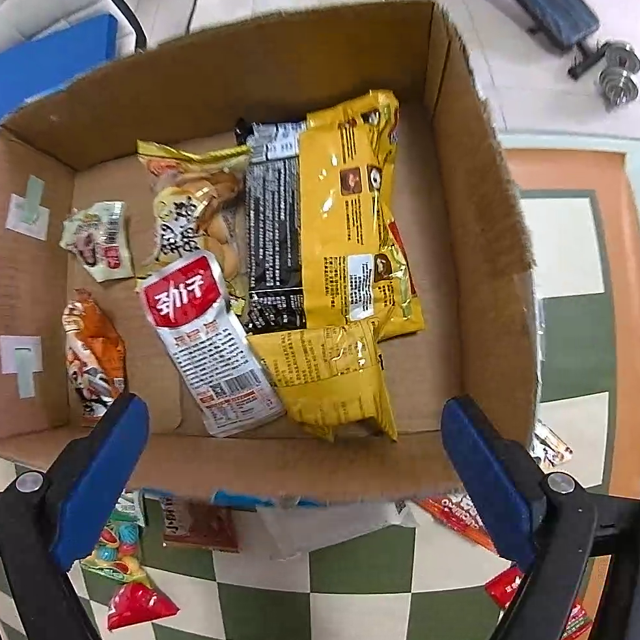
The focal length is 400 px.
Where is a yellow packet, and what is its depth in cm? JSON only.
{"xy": [327, 373], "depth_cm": 22.4}
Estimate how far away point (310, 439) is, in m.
0.267
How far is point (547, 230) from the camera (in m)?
0.260
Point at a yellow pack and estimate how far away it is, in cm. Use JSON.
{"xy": [355, 273], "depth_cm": 24.1}
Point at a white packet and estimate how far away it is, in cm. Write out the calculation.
Pixel: (185, 296)
Edges: (171, 264), (245, 429)
Span in pixels = √((245 - 171)² + (429 - 264)²) = 181 px
Physical span ≈ 13.1 cm
Depth = focal length × physical span / span in pixels = 400 × 13.1 / 181 = 29.0 cm
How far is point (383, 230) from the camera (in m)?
0.240
